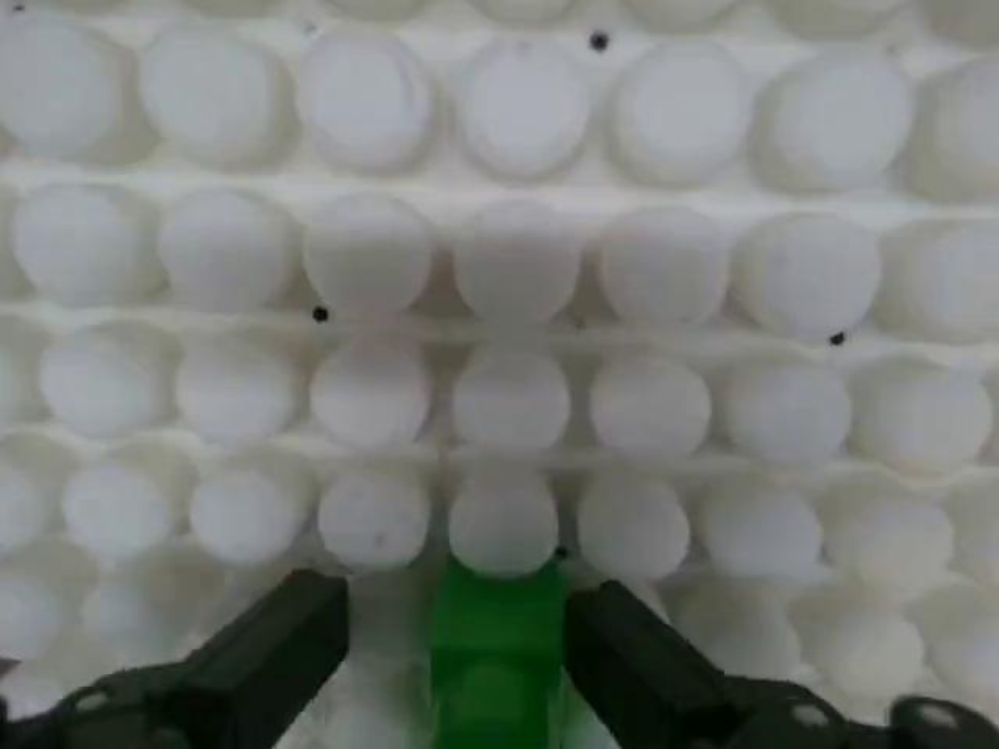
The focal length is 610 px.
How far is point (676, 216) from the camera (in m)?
0.12
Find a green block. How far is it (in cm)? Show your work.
Location: (494, 628)
Opposite edges: (431, 653), (560, 659)
Apparent size = √((560 − 431)² + (659 − 653)²) = 129 px
Real size ≈ 2.8 cm
Depth = focal length × real size / apparent size = 610 × 2.8 / 129 = 13.2 cm
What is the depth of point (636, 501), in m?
0.14
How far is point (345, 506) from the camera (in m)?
0.14
